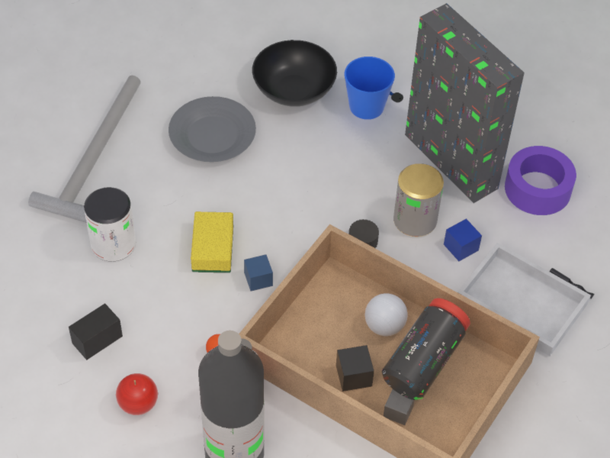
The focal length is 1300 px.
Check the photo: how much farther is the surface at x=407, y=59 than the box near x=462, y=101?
The surface at x=407, y=59 is 0.33 metres farther back.
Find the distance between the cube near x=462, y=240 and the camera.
Around 2.13 metres.
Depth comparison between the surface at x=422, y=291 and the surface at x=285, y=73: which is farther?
The surface at x=285, y=73 is further away.
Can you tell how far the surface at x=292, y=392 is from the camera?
Around 1.99 metres.
